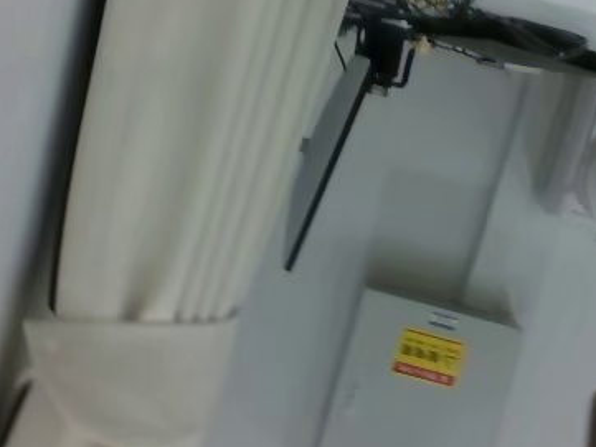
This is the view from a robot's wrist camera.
Query: How far into the scene is point (593, 327), counting from the camera? Round it.
Result: 358 cm.
Query: How far is it from point (151, 4) over to point (593, 327)? Round it.
Result: 308 cm.
Query: From the camera, how far is point (151, 4)? Round it.
Result: 78 cm.
Query: Which is the far one, point (141, 22) or point (304, 294)?
Result: Point (304, 294).
Query: Point (449, 155) is how far from the camera? Round it.
Result: 368 cm.
Query: Point (312, 419) vs point (222, 127), which is nearer the lens?
Result: Point (222, 127).
